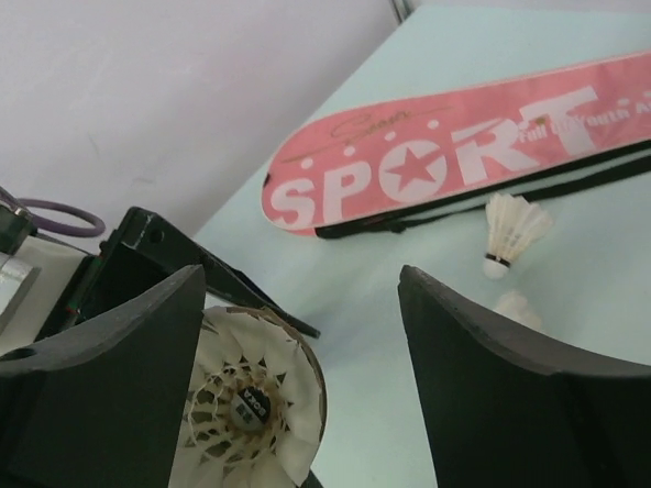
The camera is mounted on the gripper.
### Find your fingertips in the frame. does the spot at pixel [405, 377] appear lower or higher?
Lower.

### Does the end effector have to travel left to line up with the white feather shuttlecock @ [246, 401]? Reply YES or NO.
YES.

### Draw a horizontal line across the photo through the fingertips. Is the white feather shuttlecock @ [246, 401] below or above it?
Below.

